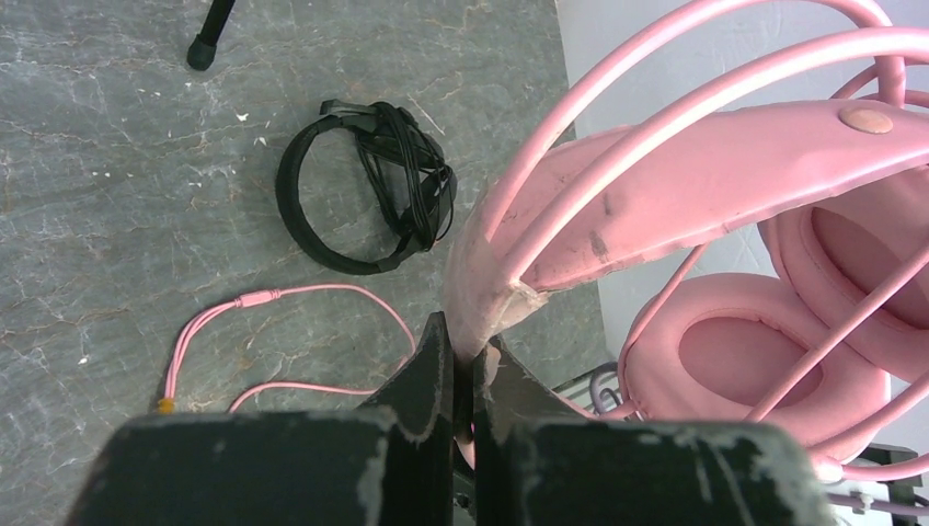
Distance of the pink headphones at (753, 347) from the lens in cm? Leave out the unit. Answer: 20.9
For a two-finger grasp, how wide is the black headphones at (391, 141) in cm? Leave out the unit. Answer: 16.3
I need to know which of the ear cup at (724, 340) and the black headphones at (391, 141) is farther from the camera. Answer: black headphones
